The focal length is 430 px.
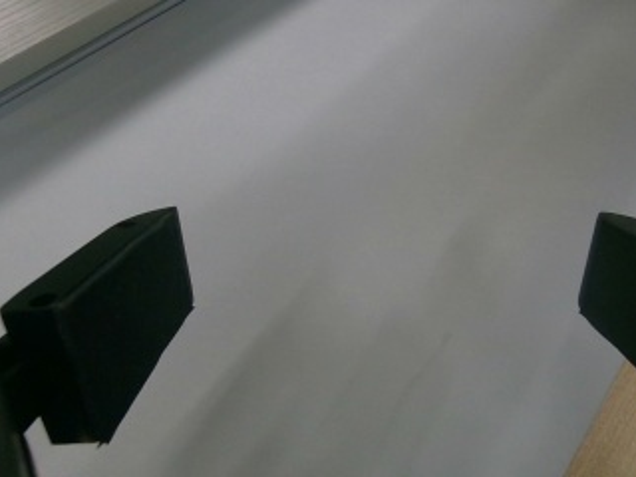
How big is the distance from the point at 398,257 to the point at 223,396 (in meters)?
0.069

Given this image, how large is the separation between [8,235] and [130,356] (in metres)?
0.110

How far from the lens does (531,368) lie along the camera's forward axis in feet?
0.405

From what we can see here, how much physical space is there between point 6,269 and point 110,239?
0.094m

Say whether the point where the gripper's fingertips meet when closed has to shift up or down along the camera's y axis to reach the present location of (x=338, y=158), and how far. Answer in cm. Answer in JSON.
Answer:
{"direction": "up", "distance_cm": 3.9}

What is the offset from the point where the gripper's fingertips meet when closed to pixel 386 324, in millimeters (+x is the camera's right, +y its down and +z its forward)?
(2, 19, 21)

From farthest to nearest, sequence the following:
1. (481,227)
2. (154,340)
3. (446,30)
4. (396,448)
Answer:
(446,30) → (481,227) → (396,448) → (154,340)

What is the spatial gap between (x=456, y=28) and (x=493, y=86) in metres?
0.041

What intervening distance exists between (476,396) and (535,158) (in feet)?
0.316

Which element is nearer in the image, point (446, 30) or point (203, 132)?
point (203, 132)

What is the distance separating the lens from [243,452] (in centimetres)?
11.8

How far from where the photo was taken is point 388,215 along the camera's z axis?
0.153 meters

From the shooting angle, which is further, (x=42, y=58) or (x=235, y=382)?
(x=42, y=58)

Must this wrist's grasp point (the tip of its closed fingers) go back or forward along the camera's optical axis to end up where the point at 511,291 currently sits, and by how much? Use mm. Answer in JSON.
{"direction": "forward", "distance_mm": 24}

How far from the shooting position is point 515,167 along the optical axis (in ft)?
0.526

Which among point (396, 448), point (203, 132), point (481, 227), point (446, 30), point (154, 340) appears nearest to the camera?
point (154, 340)

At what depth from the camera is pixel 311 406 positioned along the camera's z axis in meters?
0.123

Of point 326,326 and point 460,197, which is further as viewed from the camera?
point 460,197

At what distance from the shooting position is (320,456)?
0.116 meters

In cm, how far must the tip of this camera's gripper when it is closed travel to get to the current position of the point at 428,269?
3.4

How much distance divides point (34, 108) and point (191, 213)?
9.0cm

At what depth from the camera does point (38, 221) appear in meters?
0.160

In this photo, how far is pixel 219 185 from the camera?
0.163 metres

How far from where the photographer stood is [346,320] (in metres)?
0.134

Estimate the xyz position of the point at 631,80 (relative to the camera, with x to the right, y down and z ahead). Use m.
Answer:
(0.140, -0.071, 0.181)

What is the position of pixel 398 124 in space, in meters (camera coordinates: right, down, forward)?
(0.033, -0.047, 0.174)

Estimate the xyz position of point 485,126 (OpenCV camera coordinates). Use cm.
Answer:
(6.9, -4.6, 17.1)
